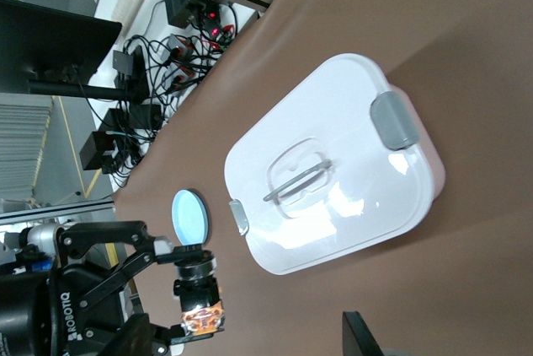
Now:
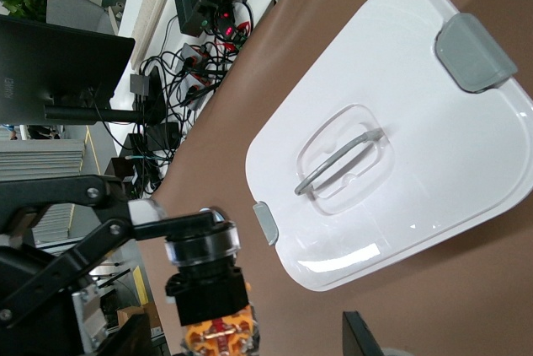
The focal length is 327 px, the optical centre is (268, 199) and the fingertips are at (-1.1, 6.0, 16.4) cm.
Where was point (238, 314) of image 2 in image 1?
[213, 306]
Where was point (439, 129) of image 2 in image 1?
[368, 170]
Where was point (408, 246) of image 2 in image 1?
[343, 248]
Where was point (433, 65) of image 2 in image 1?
[368, 123]
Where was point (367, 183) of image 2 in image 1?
[317, 199]
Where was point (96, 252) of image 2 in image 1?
[134, 271]
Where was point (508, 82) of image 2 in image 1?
[412, 146]
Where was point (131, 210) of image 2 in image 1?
[155, 246]
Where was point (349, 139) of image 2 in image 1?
[307, 166]
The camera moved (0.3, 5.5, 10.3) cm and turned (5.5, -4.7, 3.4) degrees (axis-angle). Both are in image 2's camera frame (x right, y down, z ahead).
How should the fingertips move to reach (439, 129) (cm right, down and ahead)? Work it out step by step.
Same point in image 1: (368, 170)
Lens distortion: small
Without the rotation = (368, 170) rotated by (-5.5, 4.7, -3.4) degrees = (397, 194)
Shift in y = 194 − 129 = 65 px
Pixels from centre = 194 − 199 = -5 px
Depth = (focal length × move down − pixels from centre × move ahead) / shift = (327 × 5.5 − (-5) × 10.3) / 65 = (1798.5 − (-51.5)) / 65 = 1850 / 65 = 28.5 cm
Right of the camera ≈ 15.1 cm
Down from the camera ≈ -6.2 cm
Offset = (right, down, depth) − fingertips = (15.1, -6.2, 28.5) − (-1.1, 6.0, 16.4) = (16.2, -12.2, 12.1) cm
Between the fingers? no
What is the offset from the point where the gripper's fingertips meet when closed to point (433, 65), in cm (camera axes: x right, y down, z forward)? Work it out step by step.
Same point in image 1: (368, 123)
Lens distortion: small
Without the rotation = (368, 123) rotated by (-5.5, 4.7, -3.4) degrees = (392, 147)
Shift in y = 147 − 65 = 82 px
Pixels from centre = 147 − 199 = -52 px
Depth = (focal length × move down − pixels from centre × move ahead) / shift = (327 × 5.5 − (-52) × 10.3) / 82 = (1798.5 − (-535.6)) / 82 = 2334.1 / 82 = 28.5 cm
Right of the camera ≈ 14.6 cm
Down from the camera ≈ -11.8 cm
Offset = (right, down, depth) − fingertips = (14.6, -11.8, 28.5) − (-1.1, 6.0, 16.4) = (15.7, -17.8, 12.1) cm
Between the fingers? no
